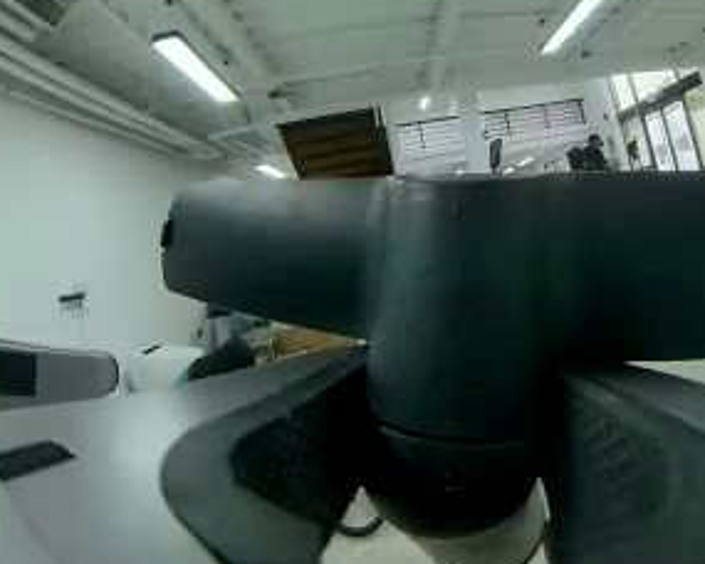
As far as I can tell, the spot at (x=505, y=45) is 3.0 m from the camera.
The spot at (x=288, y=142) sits 4.5 m from the camera.
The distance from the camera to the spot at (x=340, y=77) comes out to 3.6 m.
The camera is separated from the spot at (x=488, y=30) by 2.8 m.
